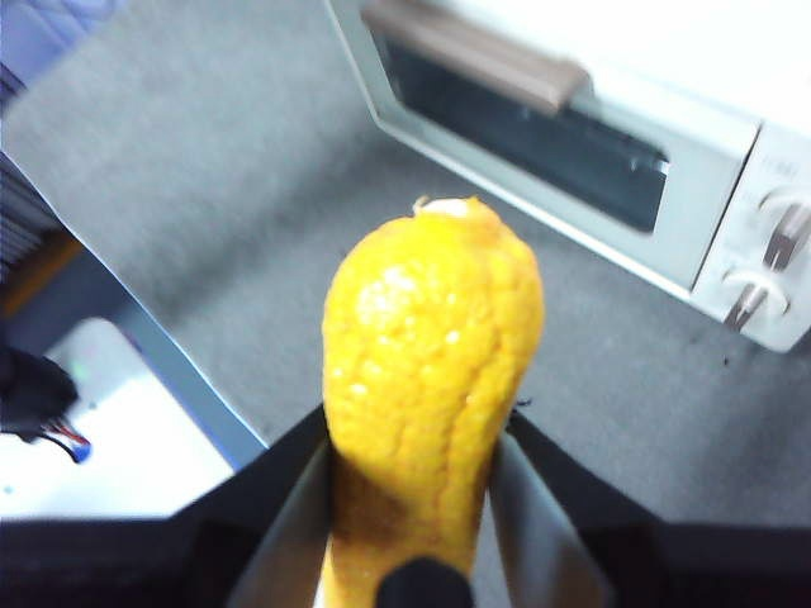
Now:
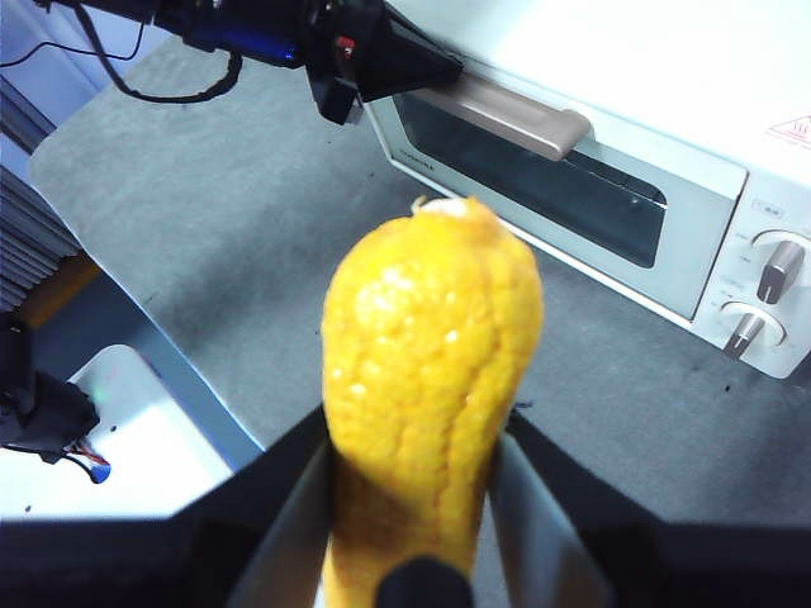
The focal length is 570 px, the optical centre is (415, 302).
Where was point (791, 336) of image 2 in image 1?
[795, 307]
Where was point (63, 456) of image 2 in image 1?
[42, 436]
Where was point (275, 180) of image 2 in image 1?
[257, 145]
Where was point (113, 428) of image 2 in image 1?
[92, 405]
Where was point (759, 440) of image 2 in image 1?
[759, 414]
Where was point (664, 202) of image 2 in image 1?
[666, 162]
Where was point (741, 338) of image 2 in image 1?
[743, 311]
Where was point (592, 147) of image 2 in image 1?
[591, 103]
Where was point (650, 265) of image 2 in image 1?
[649, 232]
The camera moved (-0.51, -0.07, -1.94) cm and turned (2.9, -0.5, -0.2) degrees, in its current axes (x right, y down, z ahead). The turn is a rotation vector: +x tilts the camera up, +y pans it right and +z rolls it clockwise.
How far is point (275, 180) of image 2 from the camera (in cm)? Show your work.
In image 1: (257, 145)
Lens distortion: small
Without the rotation = (257, 145) rotated by (-2.9, 0.5, 0.2) degrees = (265, 175)
Disparity in x = 265 - 275 = -10 px
Pixels from centre = 265 - 415 = -150 px
Depth = (focal length · move right - pixels from centre · move ahead) / disparity = (570 · (-0.51) - (-150) · (-1.94)) / (-10) = (-290.7 - 291) / (-10) = -581.7 / (-10) = 58.2 cm
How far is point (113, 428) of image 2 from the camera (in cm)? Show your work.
In image 1: (92, 405)
Lens distortion: small
Without the rotation = (92, 405) rotated by (-2.9, 0.5, 0.2) degrees = (95, 433)
Disparity in x = 95 - 113 = -18 px
Pixels from centre = 95 - 415 = -320 px
Depth = (focal length · move right - pixels from centre · move ahead) / disparity = (570 · (-0.51) - (-320) · (-1.94)) / (-18) = (-290.7 - 620.8) / (-18) = -911.5 / (-18) = 50.6 cm
